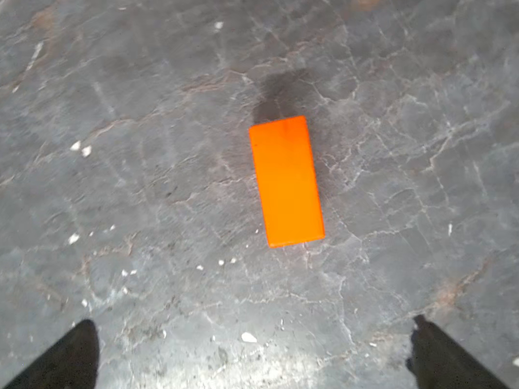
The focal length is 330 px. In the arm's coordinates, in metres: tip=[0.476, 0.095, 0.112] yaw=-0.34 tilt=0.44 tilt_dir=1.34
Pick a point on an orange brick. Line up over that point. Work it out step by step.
Orange brick: pixel (286, 180)
Where the gripper would land: (270, 251)
Error right in the image ~ 0.007 m
Error up in the image ~ 0.034 m
Image right, in the arm's axes = (cos(yaw), sin(yaw)) = (cos(-0.34), sin(-0.34)) = (0.943, -0.333)
Image up, in the arm's axes = (-sin(yaw), cos(yaw)) = (0.333, 0.943)
Move = error right * image right + error up * image up = 0.007 * (0.943, -0.333) + 0.034 * (0.333, 0.943) = (0.018, 0.030) m
New position = tip + move = (0.476, 0.095) + (0.018, 0.030) = (0.494, 0.125) m
Length of the move = sqrt(0.018**2 + 0.030**2) = 0.035 m
Lined up before moving (within 0.02 m)? 0.035 >= 0.02, so no
